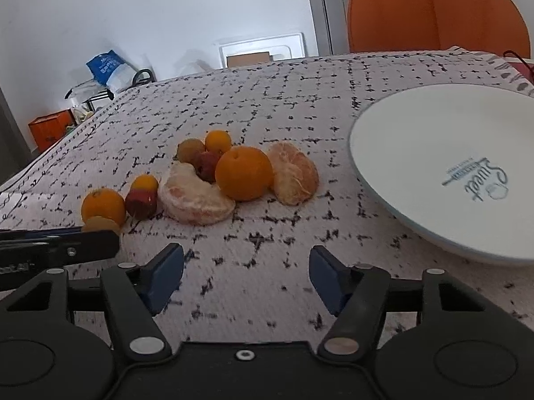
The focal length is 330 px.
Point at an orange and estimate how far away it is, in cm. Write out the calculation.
Location: (244, 171)
Edge pixels: (215, 173), (273, 173)
Size in the image = 273 − 215 = 58 px
Physical size ≈ 4.3 cm
Depth = focal length × physical size ÷ size in the image = 330 × 4.3 ÷ 58 = 24.5 cm
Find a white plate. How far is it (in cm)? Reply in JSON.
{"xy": [485, 171], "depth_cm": 20.0}
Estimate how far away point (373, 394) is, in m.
0.042
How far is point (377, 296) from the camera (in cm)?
7.5
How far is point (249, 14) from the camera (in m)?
1.620
